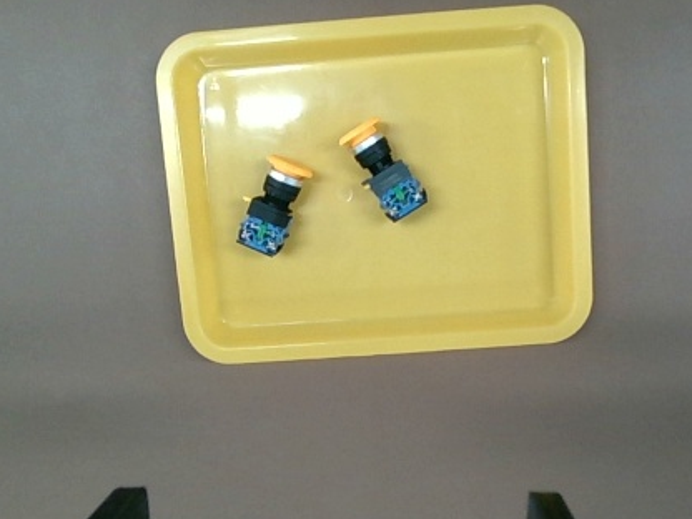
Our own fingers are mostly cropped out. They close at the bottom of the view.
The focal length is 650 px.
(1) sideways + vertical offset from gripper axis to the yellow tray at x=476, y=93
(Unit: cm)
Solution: The gripper should go 8.8 cm right and 16.2 cm up.
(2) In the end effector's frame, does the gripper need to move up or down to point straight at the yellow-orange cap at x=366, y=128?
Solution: Go up.
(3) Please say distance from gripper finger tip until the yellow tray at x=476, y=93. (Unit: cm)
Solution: The yellow tray is 42.6 cm away.
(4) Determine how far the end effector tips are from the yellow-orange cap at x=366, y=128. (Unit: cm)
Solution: Around 37.6 cm, I'd say.
